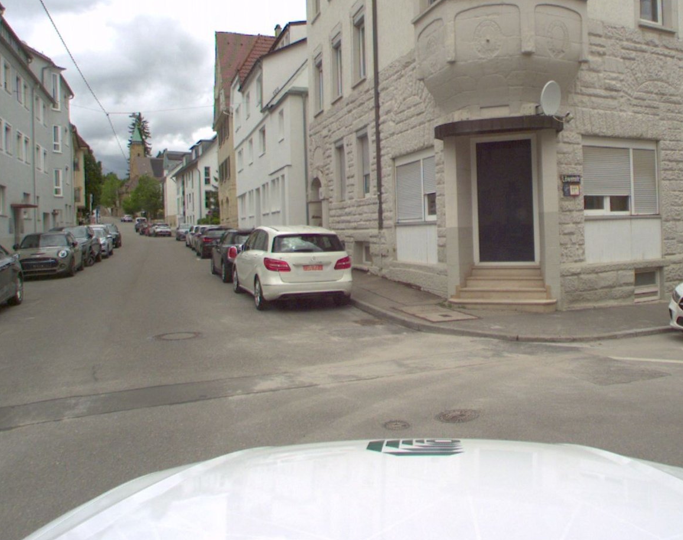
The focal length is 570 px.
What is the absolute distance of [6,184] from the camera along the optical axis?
2799cm

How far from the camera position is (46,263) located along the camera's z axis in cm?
1840

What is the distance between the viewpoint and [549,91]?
9170 mm

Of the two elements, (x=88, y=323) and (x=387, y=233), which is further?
(x=387, y=233)

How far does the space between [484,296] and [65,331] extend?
6870 mm

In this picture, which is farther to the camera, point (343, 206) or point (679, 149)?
point (343, 206)

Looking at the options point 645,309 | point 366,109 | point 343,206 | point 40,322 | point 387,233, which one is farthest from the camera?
point 343,206

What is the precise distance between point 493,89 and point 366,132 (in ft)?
19.9

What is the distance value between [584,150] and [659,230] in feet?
8.43

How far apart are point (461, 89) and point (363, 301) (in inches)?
168

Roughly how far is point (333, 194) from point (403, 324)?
992cm

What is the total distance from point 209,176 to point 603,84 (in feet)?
207

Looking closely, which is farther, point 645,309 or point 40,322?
point 40,322

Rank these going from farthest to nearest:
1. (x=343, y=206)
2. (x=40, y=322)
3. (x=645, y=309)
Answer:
(x=343, y=206)
(x=40, y=322)
(x=645, y=309)

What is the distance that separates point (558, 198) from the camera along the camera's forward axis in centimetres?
998

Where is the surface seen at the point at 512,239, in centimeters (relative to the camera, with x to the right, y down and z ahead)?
(329, -57, 1055)

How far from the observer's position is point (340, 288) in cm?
1074

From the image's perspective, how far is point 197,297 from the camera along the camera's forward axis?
12.9 meters

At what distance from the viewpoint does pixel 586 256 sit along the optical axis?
1038 centimetres

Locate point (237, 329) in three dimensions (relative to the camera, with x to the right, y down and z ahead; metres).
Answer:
(-1.51, 0.88, 9.09)

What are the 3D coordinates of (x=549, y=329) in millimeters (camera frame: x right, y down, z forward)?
(3065, 854, 8148)

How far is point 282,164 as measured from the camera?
84.9 ft

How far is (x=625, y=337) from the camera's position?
7.91 meters
